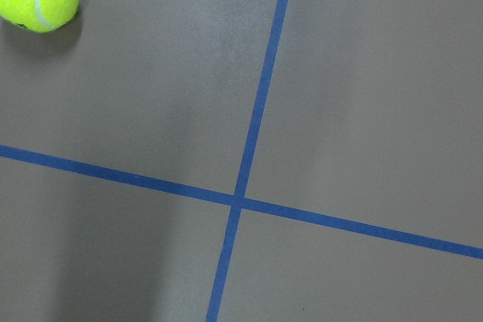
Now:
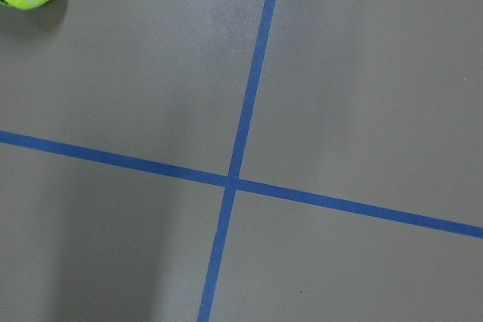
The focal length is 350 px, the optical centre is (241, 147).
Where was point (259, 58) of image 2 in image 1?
[266, 81]
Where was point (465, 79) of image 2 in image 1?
[463, 104]
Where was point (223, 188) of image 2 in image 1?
[229, 206]
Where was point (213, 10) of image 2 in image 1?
[222, 34]
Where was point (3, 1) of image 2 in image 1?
[22, 26]
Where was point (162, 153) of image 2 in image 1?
[171, 172]
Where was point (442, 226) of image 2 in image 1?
[440, 247]
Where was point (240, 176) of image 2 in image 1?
[246, 195]
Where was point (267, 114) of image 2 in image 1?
[272, 135]
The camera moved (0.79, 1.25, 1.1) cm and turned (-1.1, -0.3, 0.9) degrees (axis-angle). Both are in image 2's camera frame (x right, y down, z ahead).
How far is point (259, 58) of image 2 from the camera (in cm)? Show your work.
Same point in image 1: (266, 81)
Lens distortion: small
Without the rotation = (266, 81) rotated by (1.1, 0.3, -0.9) degrees = (267, 74)
Shift in y = 74 - 58 = 16 px
Pixels from centre = 74 - 147 = -73 px
Depth = (focal length · move down - pixels from centre · move ahead) / shift = (350 · 1.25 - (-73) · 1.1) / 16 = (437.5 - (-80.3)) / 16 = 517.8 / 16 = 32.4 cm
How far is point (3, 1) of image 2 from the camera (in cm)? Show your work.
Same point in image 1: (22, 26)
Lens distortion: small
Without the rotation = (22, 26) rotated by (1.1, 0.3, -0.9) degrees = (21, 22)
Shift in y = 22 - 1 = 21 px
Pixels from centre = 22 - 147 = -125 px
Depth = (focal length · move down - pixels from centre · move ahead) / shift = (350 · 1.25 - (-125) · 1.1) / 21 = (437.5 - (-137.5)) / 21 = 575 / 21 = 27.4 cm
